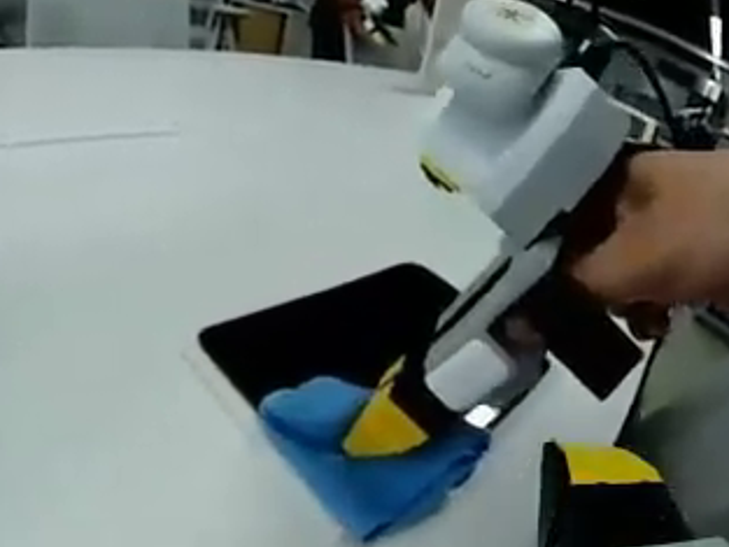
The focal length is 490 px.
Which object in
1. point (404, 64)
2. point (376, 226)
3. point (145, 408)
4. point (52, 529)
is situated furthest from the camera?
point (404, 64)

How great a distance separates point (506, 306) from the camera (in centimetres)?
16.5

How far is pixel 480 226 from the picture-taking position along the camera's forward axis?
62.3cm

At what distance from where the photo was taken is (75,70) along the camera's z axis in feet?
2.582

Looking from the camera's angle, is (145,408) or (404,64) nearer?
(145,408)

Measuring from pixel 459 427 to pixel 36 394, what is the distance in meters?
0.216

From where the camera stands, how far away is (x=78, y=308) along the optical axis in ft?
0.923

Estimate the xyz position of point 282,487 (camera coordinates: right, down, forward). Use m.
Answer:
(-0.036, 0.107, 0.227)

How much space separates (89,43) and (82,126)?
0.659 m

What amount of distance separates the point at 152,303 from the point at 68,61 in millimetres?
866

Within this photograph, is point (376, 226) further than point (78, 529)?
Yes

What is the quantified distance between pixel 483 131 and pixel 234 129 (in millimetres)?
609

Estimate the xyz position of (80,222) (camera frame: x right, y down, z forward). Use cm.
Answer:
(-23.8, -4.3, 36.6)

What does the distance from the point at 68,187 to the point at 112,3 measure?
0.898 meters

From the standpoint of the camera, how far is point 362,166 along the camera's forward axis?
2.282 ft

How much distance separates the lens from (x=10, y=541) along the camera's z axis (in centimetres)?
14.6

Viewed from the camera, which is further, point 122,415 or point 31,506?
point 122,415

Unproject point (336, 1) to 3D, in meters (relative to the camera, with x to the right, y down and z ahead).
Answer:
(-0.059, -0.987, 1.611)

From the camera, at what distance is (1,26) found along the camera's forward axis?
172.4cm

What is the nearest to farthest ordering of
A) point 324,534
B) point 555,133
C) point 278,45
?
point 555,133, point 324,534, point 278,45

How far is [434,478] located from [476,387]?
0.200ft

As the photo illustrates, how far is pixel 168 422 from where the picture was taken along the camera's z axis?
237 millimetres

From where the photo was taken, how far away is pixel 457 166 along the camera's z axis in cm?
16.0
